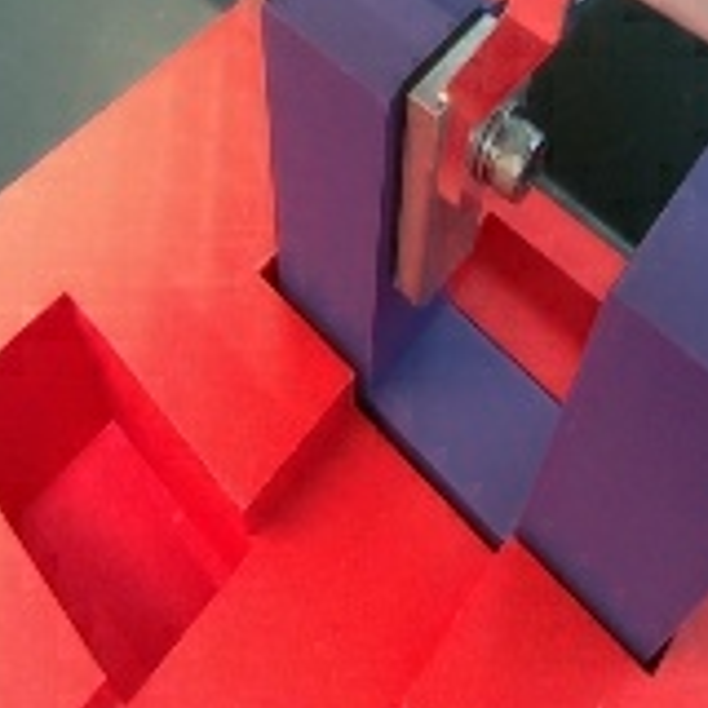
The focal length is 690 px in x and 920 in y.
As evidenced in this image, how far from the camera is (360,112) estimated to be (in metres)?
0.120

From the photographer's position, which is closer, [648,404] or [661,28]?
[648,404]

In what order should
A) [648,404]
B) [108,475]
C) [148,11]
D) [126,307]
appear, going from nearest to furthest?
[648,404], [126,307], [108,475], [148,11]

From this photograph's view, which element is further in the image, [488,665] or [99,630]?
[99,630]

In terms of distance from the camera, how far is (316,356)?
0.156 metres

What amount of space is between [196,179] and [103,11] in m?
0.150

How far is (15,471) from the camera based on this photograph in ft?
0.568

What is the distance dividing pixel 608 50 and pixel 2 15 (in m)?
0.243

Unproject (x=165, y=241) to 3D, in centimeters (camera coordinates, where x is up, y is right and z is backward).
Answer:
(2.1, -4.6, -16.8)

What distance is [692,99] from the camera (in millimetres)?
217

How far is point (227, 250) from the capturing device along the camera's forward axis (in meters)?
0.168

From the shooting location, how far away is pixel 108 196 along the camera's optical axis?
0.174 meters

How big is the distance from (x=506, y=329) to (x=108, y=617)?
4.47 inches

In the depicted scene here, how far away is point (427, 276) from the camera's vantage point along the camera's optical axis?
143 mm

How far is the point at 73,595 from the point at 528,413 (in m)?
0.119

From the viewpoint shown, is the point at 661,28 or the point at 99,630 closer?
the point at 99,630

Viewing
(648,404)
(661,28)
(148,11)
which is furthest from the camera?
(148,11)

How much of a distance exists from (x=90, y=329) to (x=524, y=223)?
10.8 cm

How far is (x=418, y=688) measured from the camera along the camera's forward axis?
0.414 ft

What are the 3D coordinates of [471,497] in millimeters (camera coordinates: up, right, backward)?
(-24, 26, -156)

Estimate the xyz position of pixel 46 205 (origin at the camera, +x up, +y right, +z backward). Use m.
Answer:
(0.028, -0.078, -0.172)

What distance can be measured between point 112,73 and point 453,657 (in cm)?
22.4

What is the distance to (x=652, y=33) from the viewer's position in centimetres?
21.8
